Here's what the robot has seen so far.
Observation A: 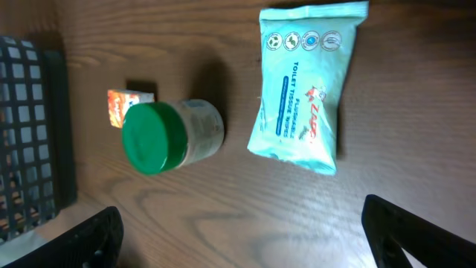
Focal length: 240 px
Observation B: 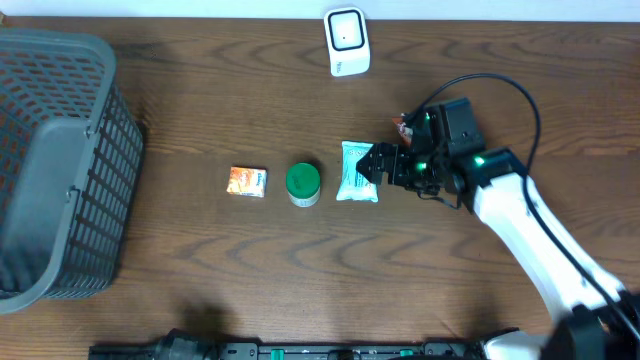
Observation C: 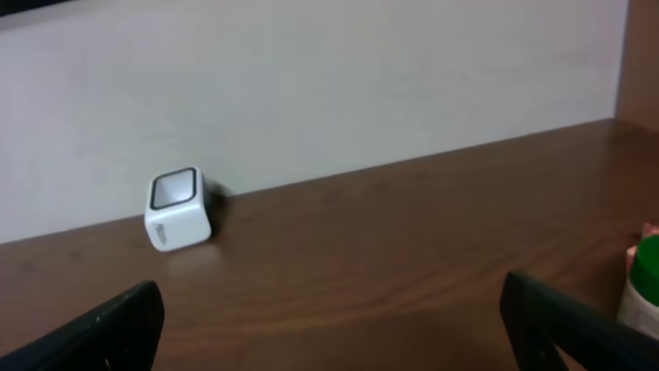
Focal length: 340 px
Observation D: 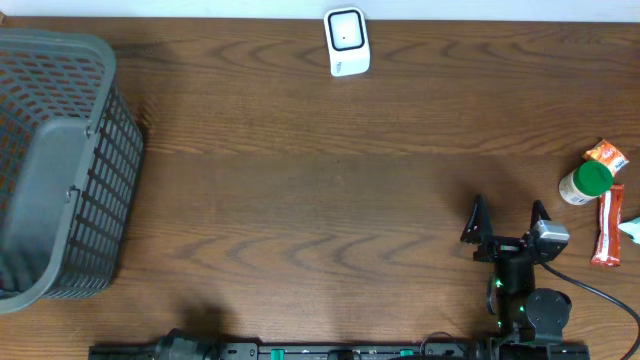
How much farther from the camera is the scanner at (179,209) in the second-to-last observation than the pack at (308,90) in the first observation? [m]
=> 0.306
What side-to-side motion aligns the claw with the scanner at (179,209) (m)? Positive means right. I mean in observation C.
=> -0.217
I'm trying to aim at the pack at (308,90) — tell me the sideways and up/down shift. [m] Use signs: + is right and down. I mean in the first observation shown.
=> (0.054, -0.025)
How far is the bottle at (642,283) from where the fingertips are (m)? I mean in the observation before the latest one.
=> 0.252
